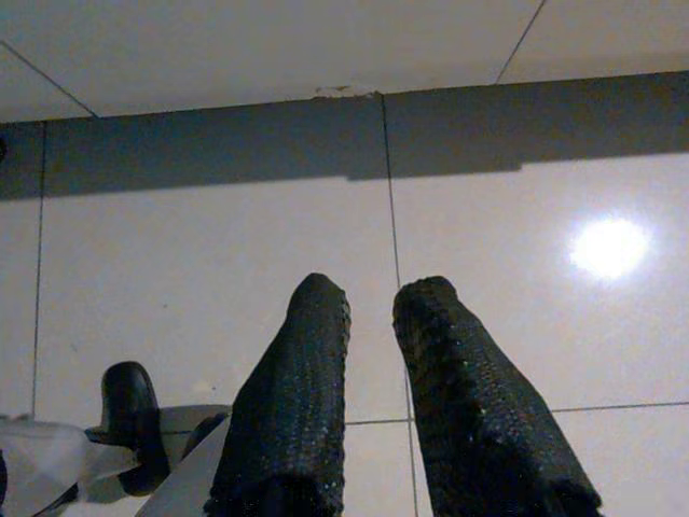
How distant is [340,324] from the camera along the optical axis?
0.084 meters

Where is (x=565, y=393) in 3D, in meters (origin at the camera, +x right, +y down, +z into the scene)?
(0.331, 0.203, 0.644)

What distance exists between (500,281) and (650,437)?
312 millimetres

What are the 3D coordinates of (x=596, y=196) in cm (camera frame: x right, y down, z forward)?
(40.1, -9.8, 68.0)

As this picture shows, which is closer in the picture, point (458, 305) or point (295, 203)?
point (458, 305)

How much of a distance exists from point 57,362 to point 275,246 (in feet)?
1.244

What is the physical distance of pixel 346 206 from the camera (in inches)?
26.77

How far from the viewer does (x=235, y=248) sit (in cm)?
67.5

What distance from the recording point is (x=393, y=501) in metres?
0.621

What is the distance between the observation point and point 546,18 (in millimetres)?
500

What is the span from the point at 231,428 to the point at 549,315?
0.684 meters

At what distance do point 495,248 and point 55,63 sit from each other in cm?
64.5

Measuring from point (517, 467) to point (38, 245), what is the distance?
2.686ft

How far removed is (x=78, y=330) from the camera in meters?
0.665

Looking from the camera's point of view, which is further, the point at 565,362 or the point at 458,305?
the point at 565,362

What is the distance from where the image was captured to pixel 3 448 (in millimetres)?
371

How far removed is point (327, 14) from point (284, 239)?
0.326m

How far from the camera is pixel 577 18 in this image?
19.80 inches

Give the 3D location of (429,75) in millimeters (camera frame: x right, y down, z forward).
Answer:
(118, -255, 598)

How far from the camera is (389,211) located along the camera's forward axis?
2.219 feet
